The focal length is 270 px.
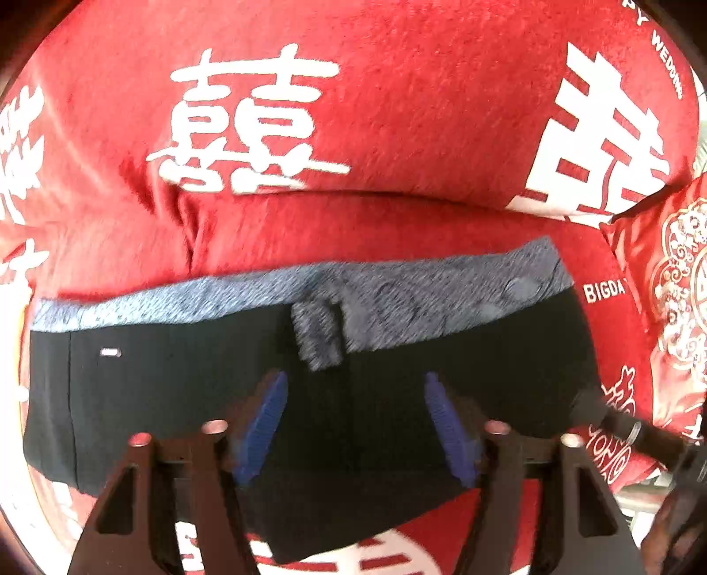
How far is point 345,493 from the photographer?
140mm

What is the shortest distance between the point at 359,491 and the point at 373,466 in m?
0.02

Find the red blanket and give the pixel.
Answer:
[398,110]

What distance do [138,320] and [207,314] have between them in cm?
7.4

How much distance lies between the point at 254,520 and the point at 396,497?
0.10 m

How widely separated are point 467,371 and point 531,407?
0.07 metres

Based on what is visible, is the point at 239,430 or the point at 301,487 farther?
the point at 301,487

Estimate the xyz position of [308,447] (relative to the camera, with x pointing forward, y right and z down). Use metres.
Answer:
(0.152, -0.030, 0.092)

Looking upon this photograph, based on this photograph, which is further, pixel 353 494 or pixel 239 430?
pixel 353 494

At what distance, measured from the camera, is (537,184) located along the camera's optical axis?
0.679 feet

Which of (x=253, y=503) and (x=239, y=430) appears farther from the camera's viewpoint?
(x=253, y=503)

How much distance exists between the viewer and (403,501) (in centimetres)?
14.1

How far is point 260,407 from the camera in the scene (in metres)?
0.09

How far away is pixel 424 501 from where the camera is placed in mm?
143

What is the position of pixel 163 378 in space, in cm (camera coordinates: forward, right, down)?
(16.6, -14.8, 6.0)

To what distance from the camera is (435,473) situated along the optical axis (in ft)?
0.49

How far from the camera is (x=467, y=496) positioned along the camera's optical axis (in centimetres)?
14.8

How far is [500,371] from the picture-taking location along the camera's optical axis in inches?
6.81
